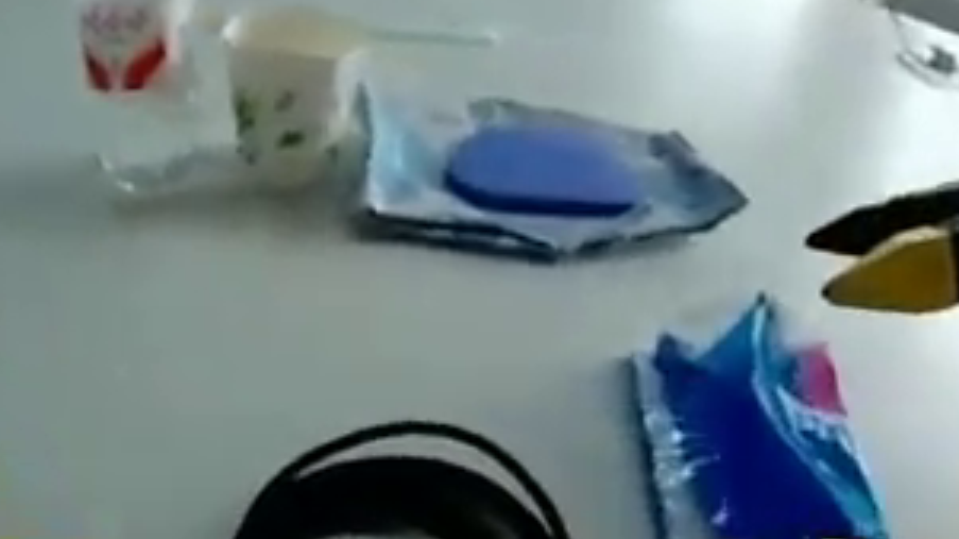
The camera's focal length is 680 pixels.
Can you tell me which is farther away, the paper cup or the blue tissue pack at (677, 199)?
A: the blue tissue pack B: the paper cup

A

Width of the paper cup please.
A: 5.9cm B: 1.9cm C: 3.3cm D: 10.6cm

A

What's the 3D distance the paper cup at (294, 62) to the blue tissue pack at (677, 199)?
A: 45.9cm B: 11.1cm C: 93.3cm D: 22.6cm

D

